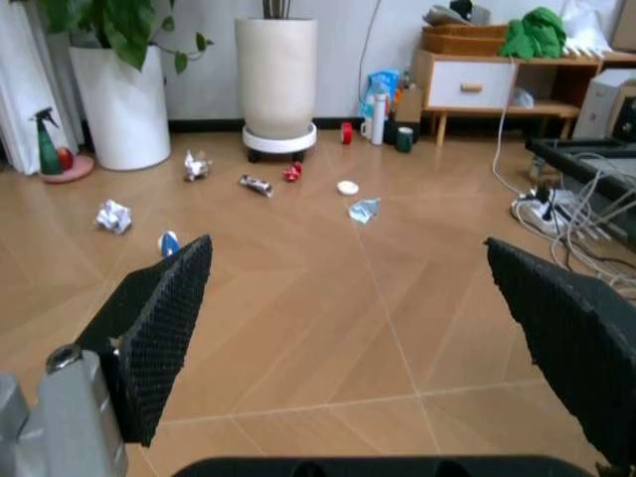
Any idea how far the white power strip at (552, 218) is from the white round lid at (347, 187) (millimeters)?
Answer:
794 millimetres
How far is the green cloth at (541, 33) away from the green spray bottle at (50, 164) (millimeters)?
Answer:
2529 millimetres
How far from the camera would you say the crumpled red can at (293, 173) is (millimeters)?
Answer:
1472 millimetres
